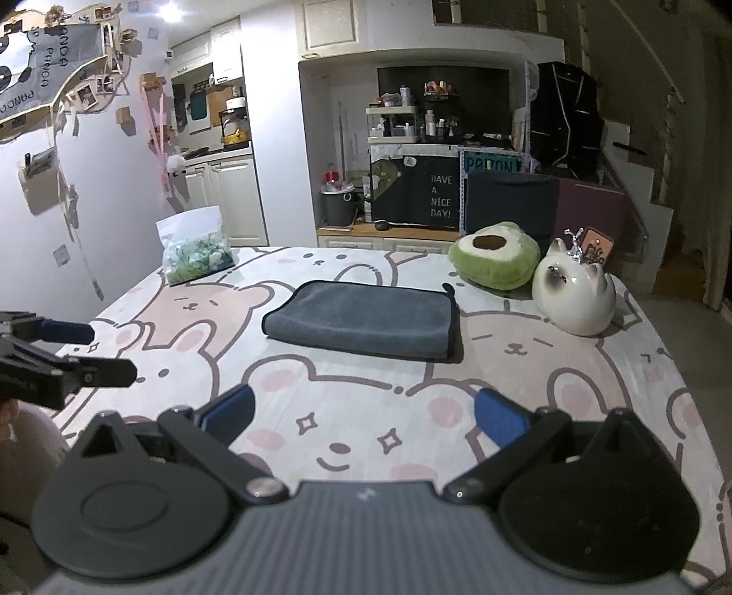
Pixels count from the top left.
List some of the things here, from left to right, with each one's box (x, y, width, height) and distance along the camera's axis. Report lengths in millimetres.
- wooden cutting board: [207, 87, 26, 40], 2435 mm
- gray folded towel: [262, 281, 197, 80], 533 mm
- black trash can: [322, 186, 35, 41], 2387 mm
- black letter board: [371, 156, 89, 74], 2185 mm
- green avocado plush: [447, 222, 93, 69], 572 mm
- white ceramic cat: [532, 238, 84, 98], 466 mm

